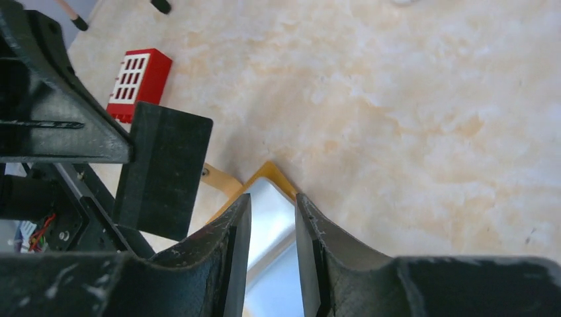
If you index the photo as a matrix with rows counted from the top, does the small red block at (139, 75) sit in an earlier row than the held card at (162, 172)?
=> Yes.
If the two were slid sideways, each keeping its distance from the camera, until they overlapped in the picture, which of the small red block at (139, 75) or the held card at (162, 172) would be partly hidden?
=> The small red block.
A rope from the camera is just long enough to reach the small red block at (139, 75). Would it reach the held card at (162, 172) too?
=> Yes.
